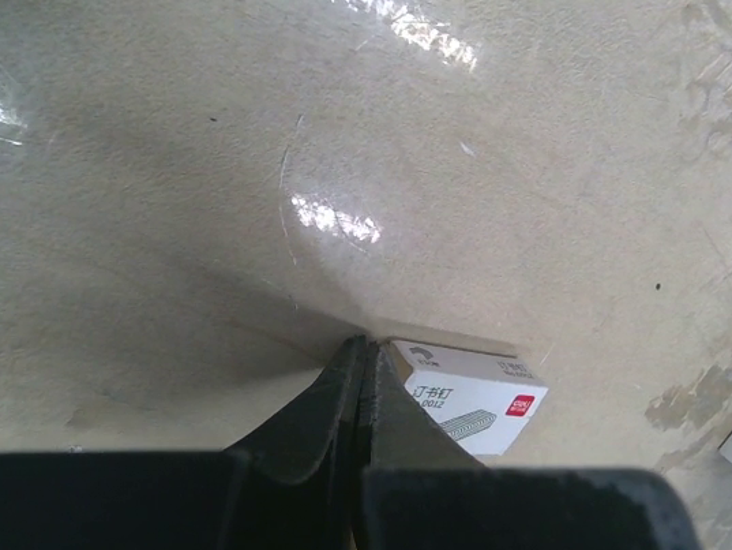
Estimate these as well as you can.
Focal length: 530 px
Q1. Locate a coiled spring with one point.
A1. not in view

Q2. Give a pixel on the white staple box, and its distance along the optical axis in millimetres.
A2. column 475, row 399, 157 mm

